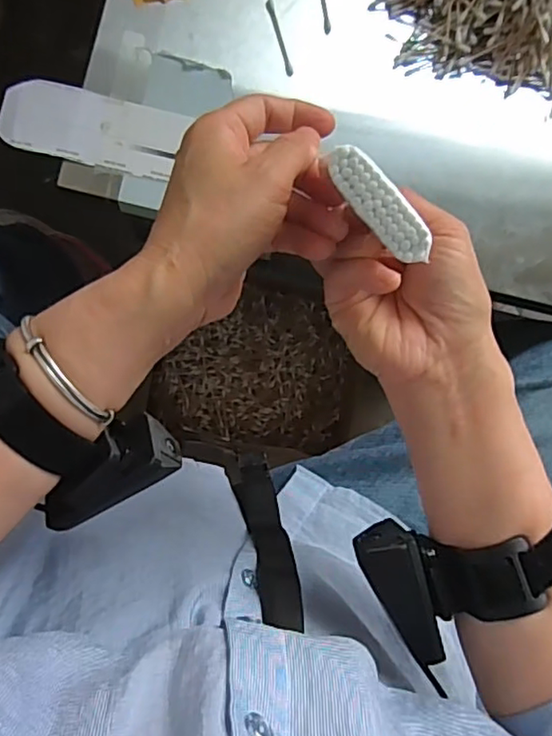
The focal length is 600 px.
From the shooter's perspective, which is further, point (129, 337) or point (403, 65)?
point (403, 65)

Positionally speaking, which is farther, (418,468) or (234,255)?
(418,468)

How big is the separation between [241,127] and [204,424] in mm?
656

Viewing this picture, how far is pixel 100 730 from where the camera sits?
20.9cm

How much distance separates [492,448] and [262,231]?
0.508 ft

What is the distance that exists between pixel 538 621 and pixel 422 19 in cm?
49.7

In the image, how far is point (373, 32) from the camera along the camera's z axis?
1.754 ft

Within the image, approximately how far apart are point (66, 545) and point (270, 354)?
0.572 meters

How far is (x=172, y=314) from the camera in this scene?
0.881 ft

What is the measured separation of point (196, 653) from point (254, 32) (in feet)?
1.623

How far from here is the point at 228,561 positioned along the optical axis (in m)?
0.367

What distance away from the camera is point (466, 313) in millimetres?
297

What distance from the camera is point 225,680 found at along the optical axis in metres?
0.220

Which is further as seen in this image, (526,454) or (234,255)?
(526,454)

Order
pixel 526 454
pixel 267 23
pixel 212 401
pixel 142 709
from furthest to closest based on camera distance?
pixel 212 401, pixel 267 23, pixel 526 454, pixel 142 709

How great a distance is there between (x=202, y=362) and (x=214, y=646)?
2.220 feet

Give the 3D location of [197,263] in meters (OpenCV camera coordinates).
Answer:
(-0.034, -0.046, 0.261)

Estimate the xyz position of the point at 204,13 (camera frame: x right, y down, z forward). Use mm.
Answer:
(-62, -311, 513)

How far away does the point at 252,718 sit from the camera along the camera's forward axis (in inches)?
8.16

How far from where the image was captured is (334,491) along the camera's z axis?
474mm

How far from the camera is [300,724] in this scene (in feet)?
0.727

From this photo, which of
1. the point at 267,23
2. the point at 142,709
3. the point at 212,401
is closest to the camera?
the point at 142,709

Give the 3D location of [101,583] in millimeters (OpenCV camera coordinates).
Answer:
(-102, 126, 353)
